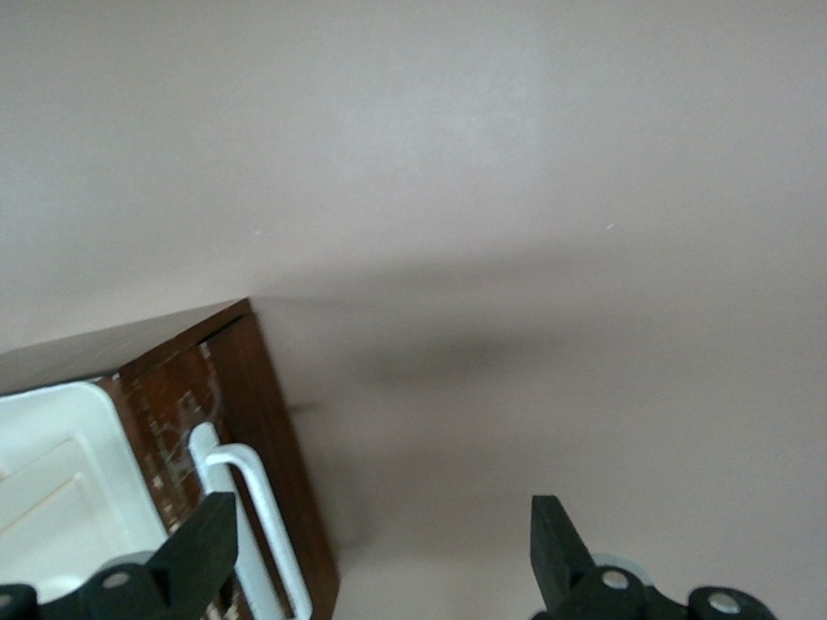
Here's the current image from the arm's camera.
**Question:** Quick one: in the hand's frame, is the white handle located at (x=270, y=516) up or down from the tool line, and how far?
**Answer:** The gripper's vertical error to the white handle located at (x=270, y=516), expressed in its own frame, is 12.9 cm down.

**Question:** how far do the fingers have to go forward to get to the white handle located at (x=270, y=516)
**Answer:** The axial distance from the jaws to the white handle located at (x=270, y=516) is 19.0 cm.

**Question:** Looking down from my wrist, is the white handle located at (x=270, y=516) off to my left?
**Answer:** Yes

